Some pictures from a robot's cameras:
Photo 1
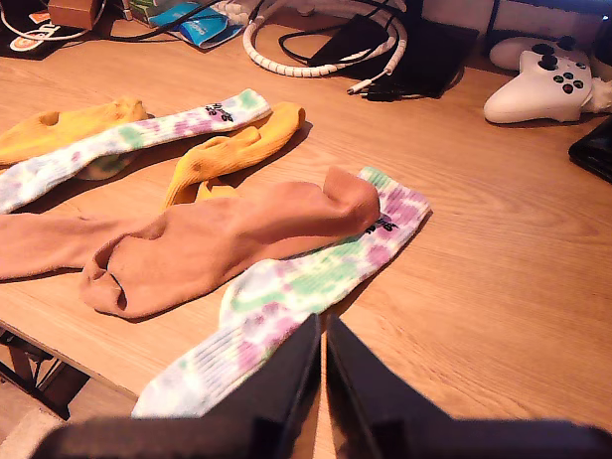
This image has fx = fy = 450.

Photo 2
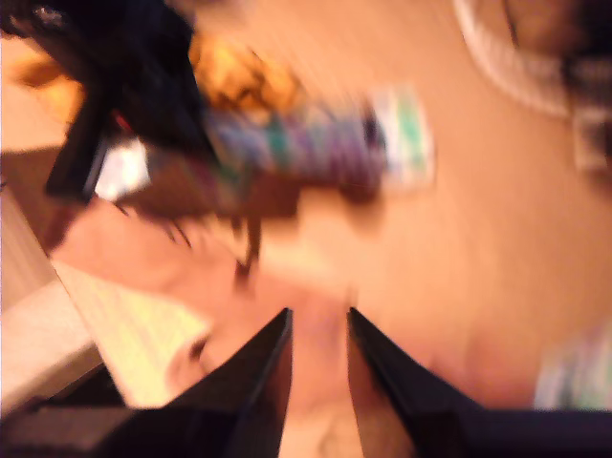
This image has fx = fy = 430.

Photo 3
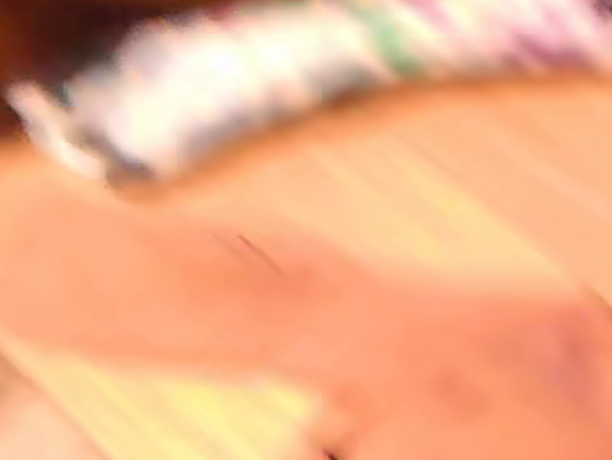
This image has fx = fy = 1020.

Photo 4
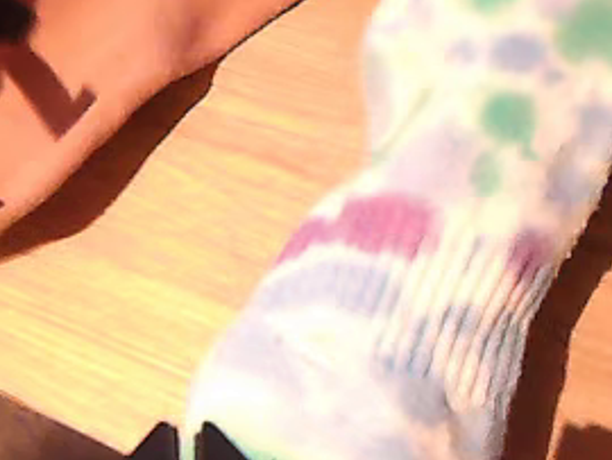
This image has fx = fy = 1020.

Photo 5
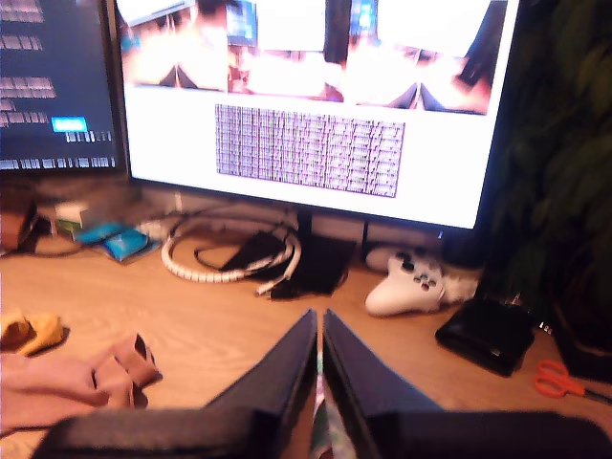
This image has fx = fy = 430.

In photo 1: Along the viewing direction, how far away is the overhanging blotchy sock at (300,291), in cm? It's 35.5 cm away.
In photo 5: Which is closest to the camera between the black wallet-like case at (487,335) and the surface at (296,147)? Should be the black wallet-like case at (487,335).
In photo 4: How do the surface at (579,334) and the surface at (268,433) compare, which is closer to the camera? Closer: the surface at (268,433)
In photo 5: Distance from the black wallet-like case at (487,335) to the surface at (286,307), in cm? Estimated: 25.6 cm.
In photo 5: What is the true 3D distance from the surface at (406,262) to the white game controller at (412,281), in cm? Just about 3.8 cm.
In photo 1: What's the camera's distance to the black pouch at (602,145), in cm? It's about 42.2 cm away.
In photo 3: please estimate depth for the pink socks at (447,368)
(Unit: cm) Looks like 39.9 cm.
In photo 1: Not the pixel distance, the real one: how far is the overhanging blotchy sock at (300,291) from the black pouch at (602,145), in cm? That's roughly 32.0 cm.
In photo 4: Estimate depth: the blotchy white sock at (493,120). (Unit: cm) I'd estimate 24.2 cm.
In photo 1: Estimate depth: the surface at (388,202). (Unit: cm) Estimated at 40.3 cm.
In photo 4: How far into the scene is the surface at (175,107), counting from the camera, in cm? I'd estimate 31.3 cm.
